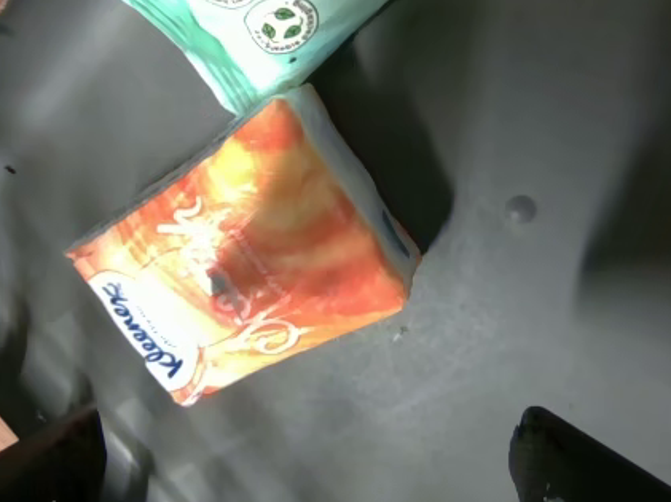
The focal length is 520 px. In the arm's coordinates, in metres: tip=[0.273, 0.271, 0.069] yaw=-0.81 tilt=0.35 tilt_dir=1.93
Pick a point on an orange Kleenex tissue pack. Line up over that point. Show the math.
Orange Kleenex tissue pack: pixel (257, 262)
Where the gripper would land: (361, 320)
Gap right in the image ~ -0.018 m
Gap up in the image ~ 0.025 m
Image right, in the arm's axes = (cos(yaw), sin(yaw)) = (cos(-0.81), sin(-0.81)) = (0.689, -0.724)
Image up, in the arm's axes = (-sin(yaw), cos(yaw)) = (0.724, 0.689)
Move = gap right * image right + gap up * image up = -0.018 * (0.689, -0.724) + 0.025 * (0.724, 0.689) = (0.006, 0.030) m
New position = tip + move = (0.273, 0.271) + (0.006, 0.030) = (0.279, 0.301) m
Length of the move = sqrt(0.006**2 + 0.030**2) = 0.031 m
Lined up before moving (within 0.02 m)? 0.031 >= 0.02, so no
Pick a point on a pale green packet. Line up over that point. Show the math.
Pale green packet: pixel (257, 19)
Where the gripper would land: (361, 320)
Gap right in the image ~ -0.017 m
Gap up in the image ~ 0.073 m
Image right, in the arm's axes = (cos(yaw), sin(yaw)) = (cos(-0.81), sin(-0.81)) = (0.689, -0.724)
Image up, in the arm's axes = (-sin(yaw), cos(yaw)) = (0.724, 0.689)
Move = gap right * image right + gap up * image up = -0.017 * (0.689, -0.724) + 0.073 * (0.724, 0.689) = (0.041, 0.063) m
New position = tip + move = (0.273, 0.271) + (0.041, 0.063) = (0.314, 0.334) m
Length of the move = sqrt(0.041**2 + 0.063**2) = 0.075 m
Lined up before moving (within 0.02 m)? 0.075 >= 0.02, so no
